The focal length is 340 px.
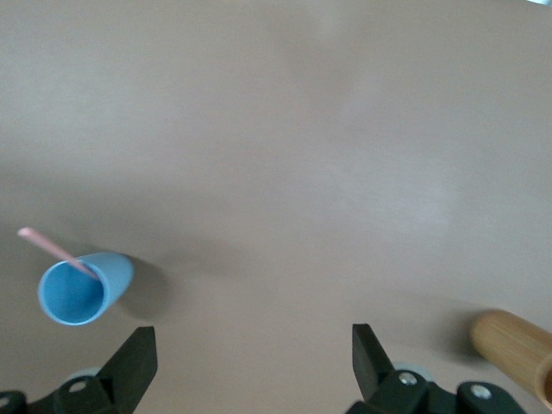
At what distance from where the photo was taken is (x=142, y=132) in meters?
0.47

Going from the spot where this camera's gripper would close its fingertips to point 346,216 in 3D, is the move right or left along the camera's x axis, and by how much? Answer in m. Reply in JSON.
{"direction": "right", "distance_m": 0.109}

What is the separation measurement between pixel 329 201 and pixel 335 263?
9.1 cm

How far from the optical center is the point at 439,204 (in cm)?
48.0

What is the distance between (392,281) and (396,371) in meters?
0.40

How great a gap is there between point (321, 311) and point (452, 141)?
0.31 metres

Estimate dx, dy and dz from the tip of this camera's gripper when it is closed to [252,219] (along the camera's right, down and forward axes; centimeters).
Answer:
(-2.6, -4.4, 31.5)

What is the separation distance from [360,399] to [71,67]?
637mm

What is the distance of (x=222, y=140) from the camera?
47.0 cm

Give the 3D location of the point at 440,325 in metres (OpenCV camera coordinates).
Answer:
(0.241, 0.174, 0.492)

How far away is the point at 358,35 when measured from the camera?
0.46 m

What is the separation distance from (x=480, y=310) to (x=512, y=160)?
225 mm

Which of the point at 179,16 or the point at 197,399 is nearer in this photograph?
the point at 179,16

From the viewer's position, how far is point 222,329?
1.604 ft

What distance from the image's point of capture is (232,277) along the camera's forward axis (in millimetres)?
484

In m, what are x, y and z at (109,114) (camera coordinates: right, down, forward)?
(-0.236, -0.132, 0.465)

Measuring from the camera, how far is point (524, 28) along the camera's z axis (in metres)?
0.47

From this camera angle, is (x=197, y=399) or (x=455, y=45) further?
(x=197, y=399)

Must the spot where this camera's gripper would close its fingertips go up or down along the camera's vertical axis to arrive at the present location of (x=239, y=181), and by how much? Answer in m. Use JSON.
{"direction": "up", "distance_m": 0.098}

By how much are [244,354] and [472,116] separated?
477mm

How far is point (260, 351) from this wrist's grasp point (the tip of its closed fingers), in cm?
36.2

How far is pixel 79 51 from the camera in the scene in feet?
1.50

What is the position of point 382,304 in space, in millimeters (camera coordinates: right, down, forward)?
(154, 142, 489)

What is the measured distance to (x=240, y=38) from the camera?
0.46m
